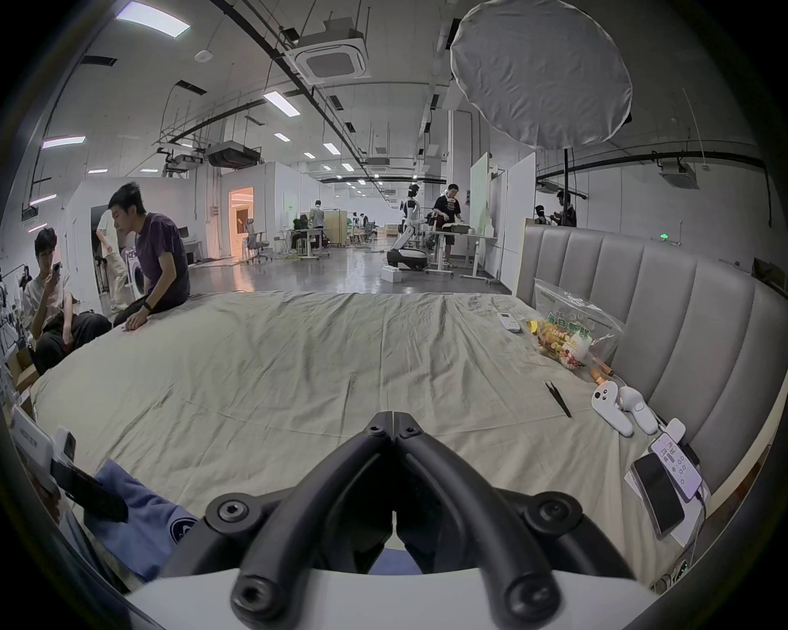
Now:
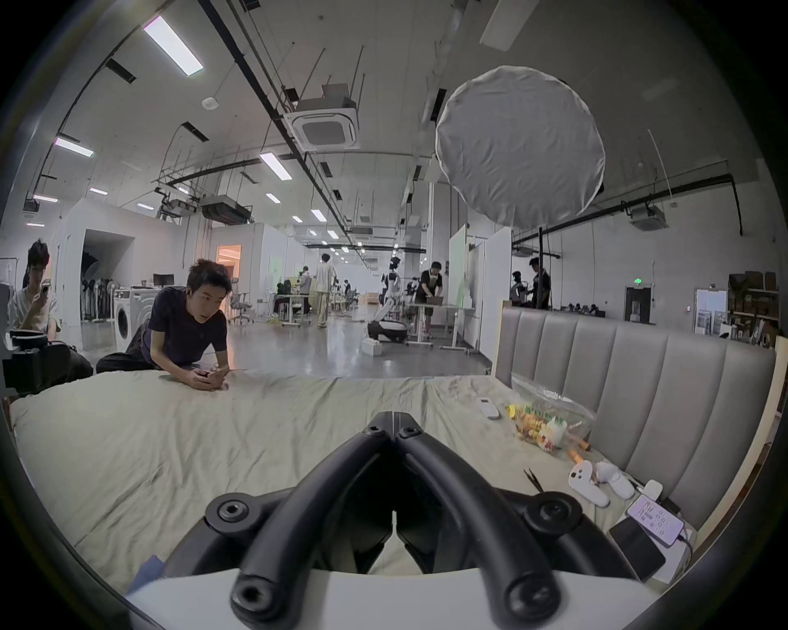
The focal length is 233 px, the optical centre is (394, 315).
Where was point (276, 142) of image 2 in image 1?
[280, 81]
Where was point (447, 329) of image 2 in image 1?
[468, 259]
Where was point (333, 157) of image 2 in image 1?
[342, 89]
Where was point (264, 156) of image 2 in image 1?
[268, 96]
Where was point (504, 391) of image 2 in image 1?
[525, 309]
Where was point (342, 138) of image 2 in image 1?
[351, 68]
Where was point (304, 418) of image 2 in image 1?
[319, 328]
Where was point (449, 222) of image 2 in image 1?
[470, 151]
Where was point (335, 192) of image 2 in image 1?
[347, 124]
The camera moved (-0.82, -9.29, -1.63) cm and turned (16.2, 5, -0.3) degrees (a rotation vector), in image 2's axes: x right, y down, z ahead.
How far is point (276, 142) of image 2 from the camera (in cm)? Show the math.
Match in image 1: (280, 81)
Lens distortion: too large to triangulate
Depth ≈ 369.7 cm
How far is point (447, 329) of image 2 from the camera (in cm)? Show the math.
Match in image 1: (468, 259)
Lens distortion: small
With the camera's turn undone = (468, 259) rotated by (-16.2, -5, 0.3) degrees = (445, 327)
Disparity in x = 445 − 447 = -2 px, too small to triangulate
Depth ≈ 527.0 cm
